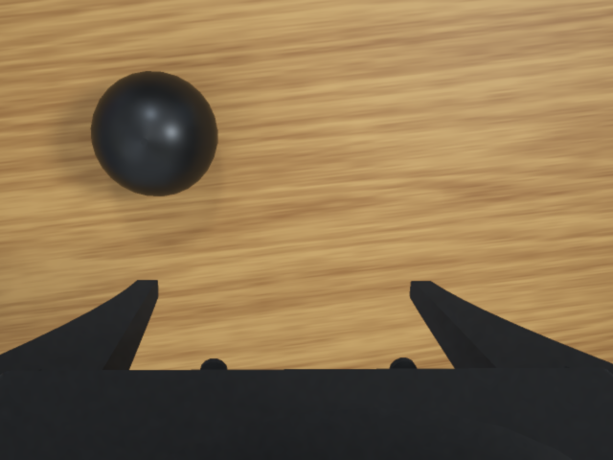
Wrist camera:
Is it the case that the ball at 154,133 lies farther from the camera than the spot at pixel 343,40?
No
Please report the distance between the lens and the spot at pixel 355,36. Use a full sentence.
From the viewpoint of this photo, the spot at pixel 355,36 is 11.9in away.
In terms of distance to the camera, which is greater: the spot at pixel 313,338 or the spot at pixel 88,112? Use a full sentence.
Given the spot at pixel 313,338 and the spot at pixel 88,112, the farther one from the lens is the spot at pixel 313,338.
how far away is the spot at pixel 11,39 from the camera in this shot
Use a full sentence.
The distance from the camera to the spot at pixel 11,39 is 11.0in.
